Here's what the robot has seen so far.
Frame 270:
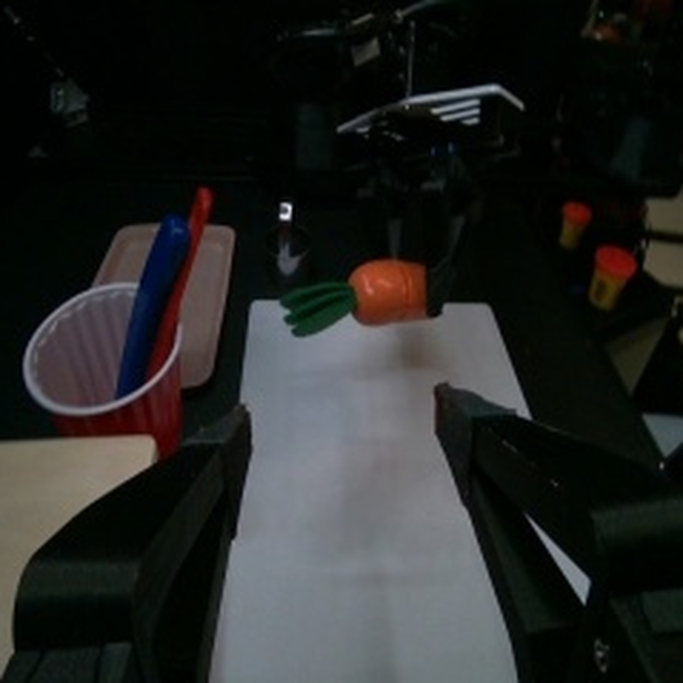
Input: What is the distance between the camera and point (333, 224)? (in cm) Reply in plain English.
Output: The range from the camera to point (333, 224) is 59.1 cm.
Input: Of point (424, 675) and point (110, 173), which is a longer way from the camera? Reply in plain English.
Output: Out of point (424, 675) and point (110, 173), the one further from the camera is point (110, 173).
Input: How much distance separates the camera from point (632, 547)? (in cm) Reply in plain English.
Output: The camera sees point (632, 547) at a depth of 7.3 cm.
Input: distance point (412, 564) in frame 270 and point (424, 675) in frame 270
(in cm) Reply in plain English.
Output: Point (412, 564) in frame 270 and point (424, 675) in frame 270 sit about 5.7 cm from each other.
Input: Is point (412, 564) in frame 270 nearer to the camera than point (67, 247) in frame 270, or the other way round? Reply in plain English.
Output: Of point (412, 564) in frame 270 and point (67, 247) in frame 270, the one nearer the lens is point (412, 564) in frame 270.
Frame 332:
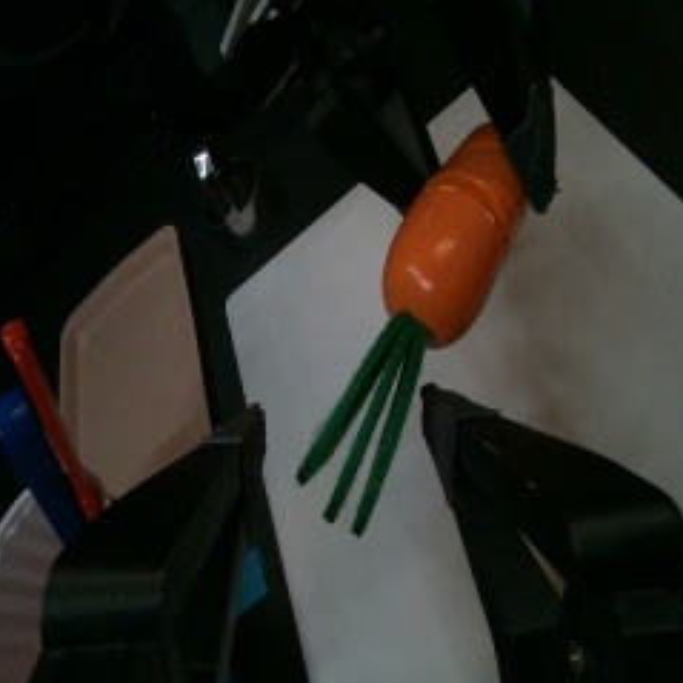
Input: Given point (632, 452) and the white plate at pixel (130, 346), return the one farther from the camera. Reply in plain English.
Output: Of point (632, 452) and the white plate at pixel (130, 346), the one with the larger depth is the white plate at pixel (130, 346).
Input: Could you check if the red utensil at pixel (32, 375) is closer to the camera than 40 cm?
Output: yes
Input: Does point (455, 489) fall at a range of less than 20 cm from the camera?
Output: yes
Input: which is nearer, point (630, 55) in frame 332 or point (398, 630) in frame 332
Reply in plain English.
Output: Checking point (630, 55) in frame 332 against point (398, 630) in frame 332, the one with less depth is point (398, 630) in frame 332.
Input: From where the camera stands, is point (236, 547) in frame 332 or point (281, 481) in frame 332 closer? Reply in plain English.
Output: Measured from the camera, the closer of point (236, 547) in frame 332 and point (281, 481) in frame 332 is point (236, 547) in frame 332.
